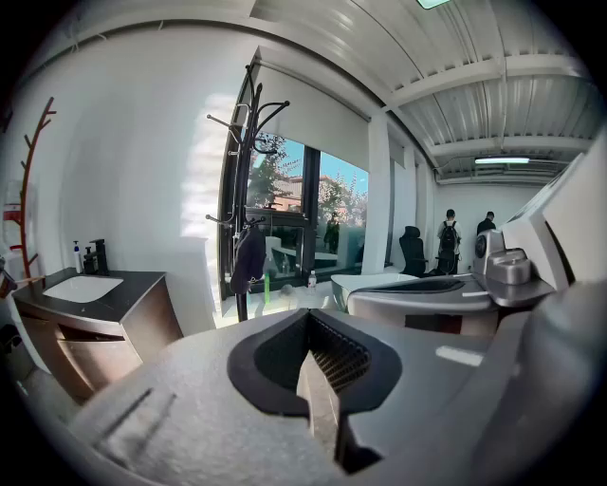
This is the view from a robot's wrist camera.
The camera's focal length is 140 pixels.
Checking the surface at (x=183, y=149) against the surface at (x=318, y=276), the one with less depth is the surface at (x=183, y=149).
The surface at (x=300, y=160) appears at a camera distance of 122.1 cm.
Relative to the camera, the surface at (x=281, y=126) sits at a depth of 95.2 cm.
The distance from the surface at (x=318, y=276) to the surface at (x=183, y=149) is 153.9 cm.
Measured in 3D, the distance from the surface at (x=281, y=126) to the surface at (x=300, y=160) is 34.8 cm.
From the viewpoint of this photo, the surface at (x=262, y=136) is 101.0 cm away.
